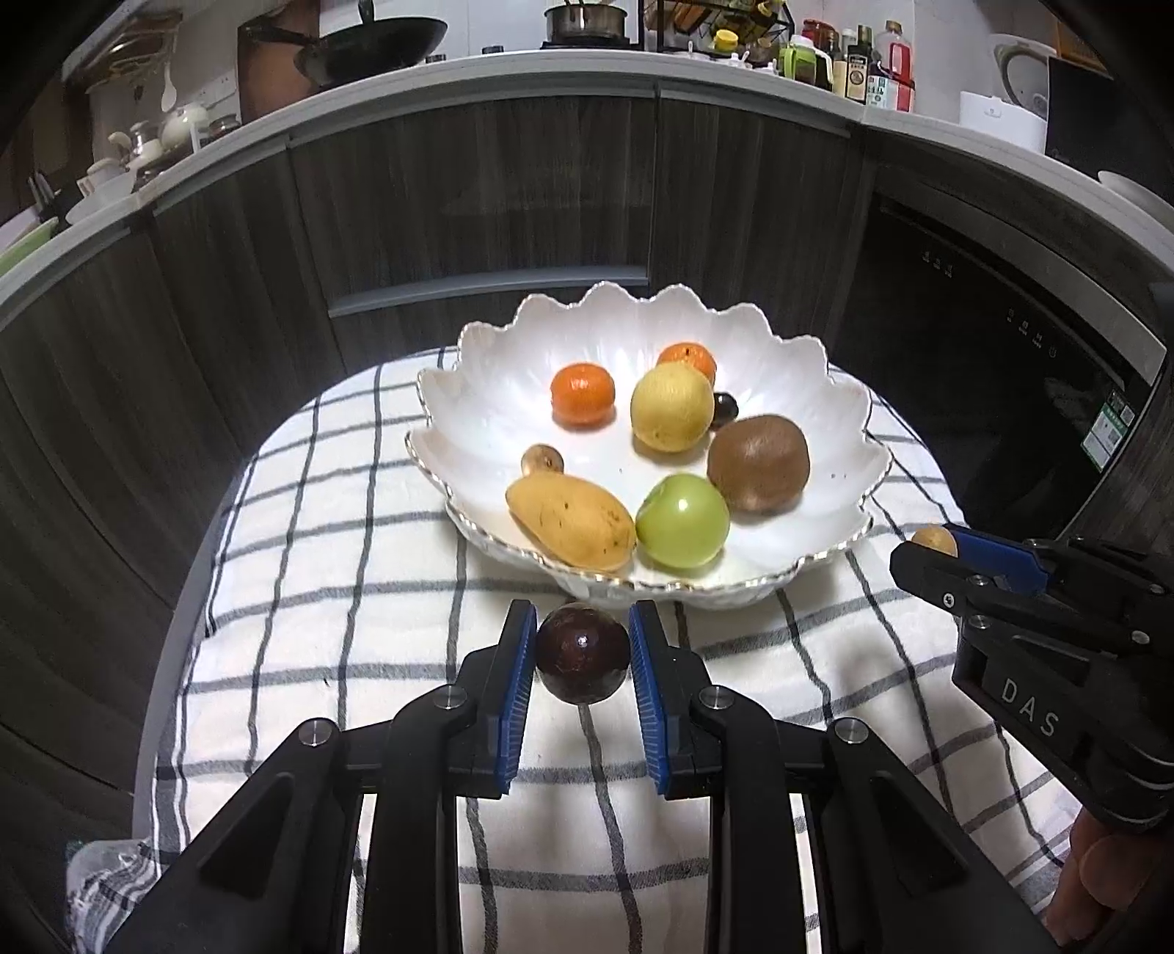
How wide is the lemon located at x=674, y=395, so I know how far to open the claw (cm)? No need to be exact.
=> Probably around 5cm.
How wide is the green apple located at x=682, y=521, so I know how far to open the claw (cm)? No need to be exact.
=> Probably around 5cm.
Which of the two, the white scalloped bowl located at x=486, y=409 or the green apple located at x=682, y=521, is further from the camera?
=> The white scalloped bowl sits farther back.
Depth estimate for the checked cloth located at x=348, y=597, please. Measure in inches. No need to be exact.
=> Close to 9in.
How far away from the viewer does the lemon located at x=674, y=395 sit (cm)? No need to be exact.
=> That's 26cm.
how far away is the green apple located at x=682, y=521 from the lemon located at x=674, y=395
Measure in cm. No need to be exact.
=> Around 9cm.
